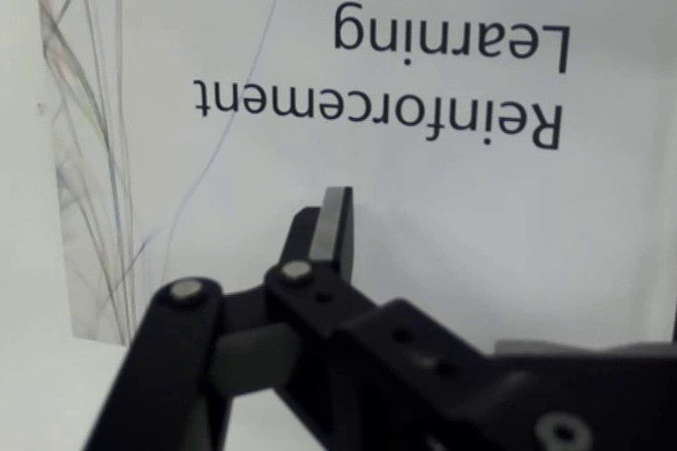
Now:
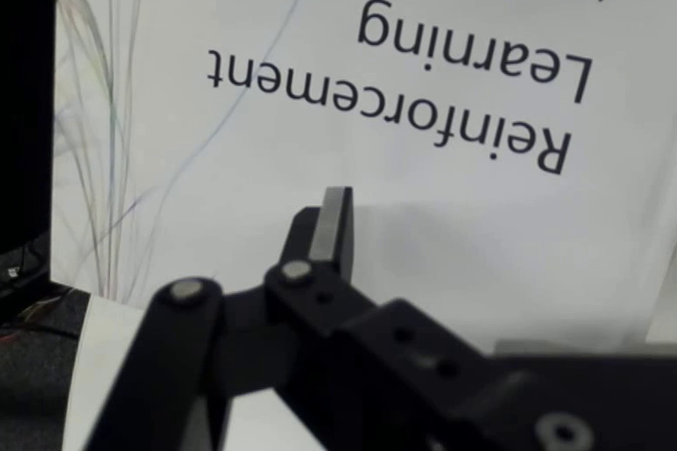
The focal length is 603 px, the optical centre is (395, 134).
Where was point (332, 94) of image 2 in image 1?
moved
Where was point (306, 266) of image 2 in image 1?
on the gripper
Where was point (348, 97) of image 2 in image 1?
moved
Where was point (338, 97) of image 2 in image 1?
moved
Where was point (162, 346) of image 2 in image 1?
on the gripper
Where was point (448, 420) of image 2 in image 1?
on the gripper
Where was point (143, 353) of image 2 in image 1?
on the gripper
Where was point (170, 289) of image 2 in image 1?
on the gripper
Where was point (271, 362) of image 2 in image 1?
on the gripper
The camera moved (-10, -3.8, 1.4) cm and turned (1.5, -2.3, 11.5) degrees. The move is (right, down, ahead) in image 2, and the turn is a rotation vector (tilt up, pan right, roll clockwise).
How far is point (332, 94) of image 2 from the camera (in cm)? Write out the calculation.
In image 1: it moved, so can't triangulate
Depth ≈ 17.4 cm
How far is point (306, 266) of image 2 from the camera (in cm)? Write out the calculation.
In image 1: it moves with the camera, so can't triangulate
Depth ≈ 11.4 cm
